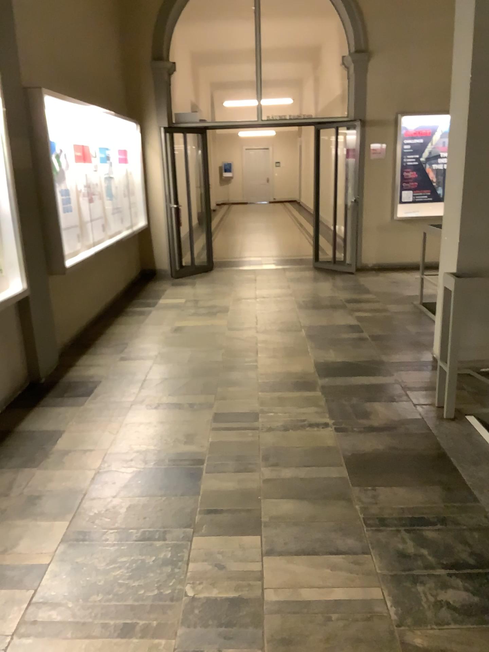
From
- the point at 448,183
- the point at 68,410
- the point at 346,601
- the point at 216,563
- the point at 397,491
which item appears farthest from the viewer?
the point at 448,183

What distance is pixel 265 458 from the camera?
305cm

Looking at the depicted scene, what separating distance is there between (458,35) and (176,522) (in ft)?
11.7

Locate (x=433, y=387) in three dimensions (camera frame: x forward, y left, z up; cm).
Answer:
(366, -127, -46)

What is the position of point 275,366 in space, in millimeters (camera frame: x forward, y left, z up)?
(4410, -255, -386)

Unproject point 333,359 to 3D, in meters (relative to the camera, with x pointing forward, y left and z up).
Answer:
(4.55, -0.75, -0.33)

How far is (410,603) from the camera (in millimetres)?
2021

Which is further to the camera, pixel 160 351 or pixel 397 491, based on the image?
pixel 160 351

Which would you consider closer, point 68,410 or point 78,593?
point 78,593

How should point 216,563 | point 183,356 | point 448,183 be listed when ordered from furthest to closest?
point 183,356
point 448,183
point 216,563

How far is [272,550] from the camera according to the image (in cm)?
232

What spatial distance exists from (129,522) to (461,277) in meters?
2.54

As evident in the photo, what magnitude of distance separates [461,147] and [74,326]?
3.52 m

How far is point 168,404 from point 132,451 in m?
0.64

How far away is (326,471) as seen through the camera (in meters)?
2.90

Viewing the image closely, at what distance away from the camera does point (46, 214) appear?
426 centimetres

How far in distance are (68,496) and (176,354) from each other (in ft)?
7.02

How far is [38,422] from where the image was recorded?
3.57 m

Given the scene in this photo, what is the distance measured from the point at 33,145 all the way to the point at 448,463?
3.54 m

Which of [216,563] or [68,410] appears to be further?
[68,410]

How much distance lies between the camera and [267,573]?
219cm

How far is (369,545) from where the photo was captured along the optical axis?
233cm

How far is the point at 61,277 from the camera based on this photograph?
462 cm
